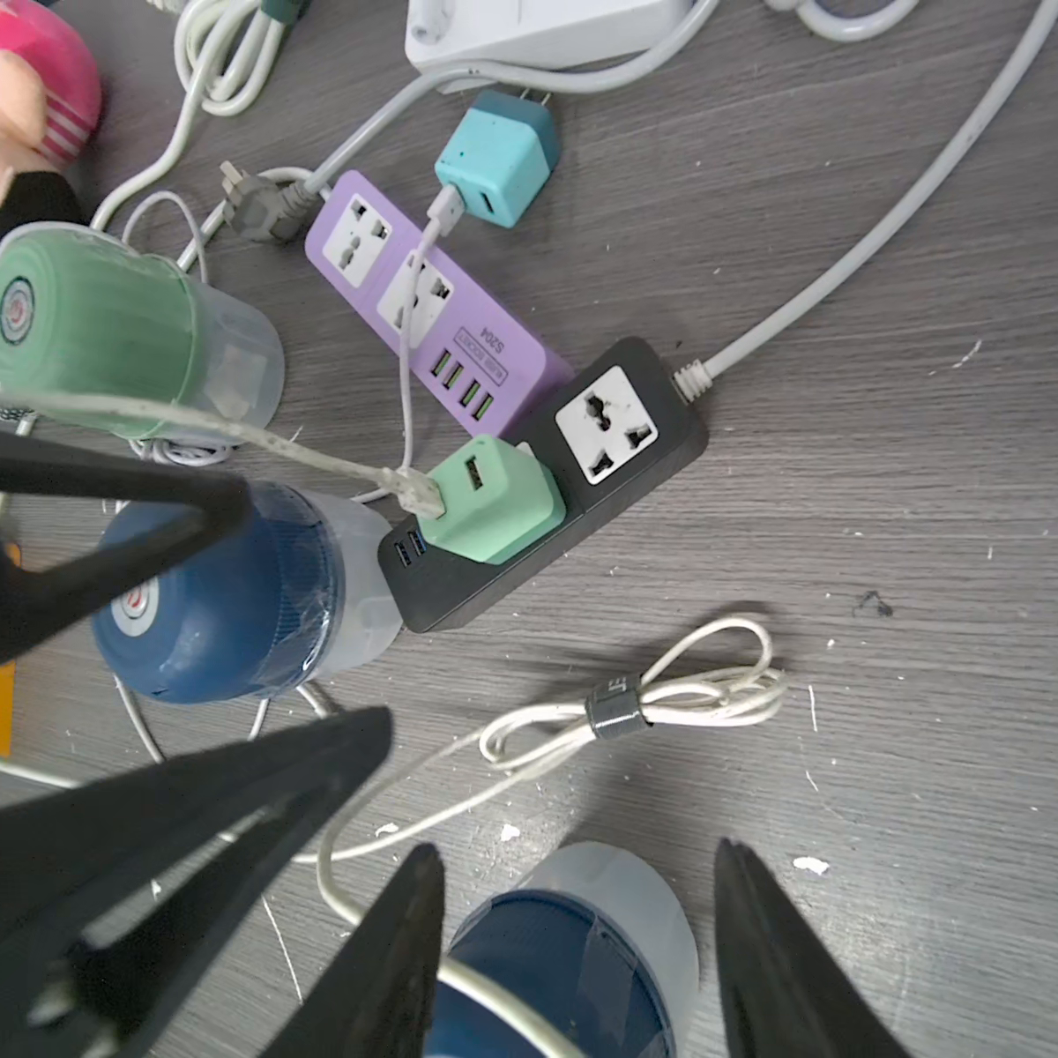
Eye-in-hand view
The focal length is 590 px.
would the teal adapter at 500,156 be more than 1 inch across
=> yes
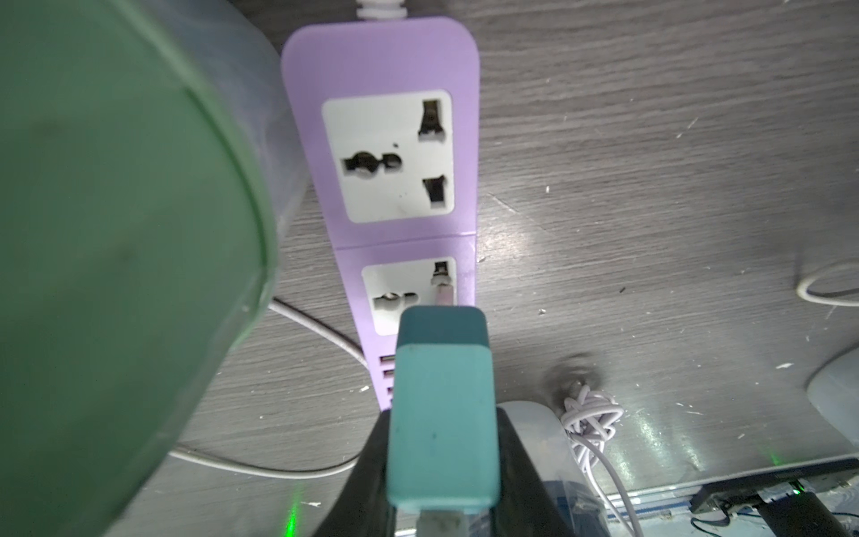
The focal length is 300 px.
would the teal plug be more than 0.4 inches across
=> yes
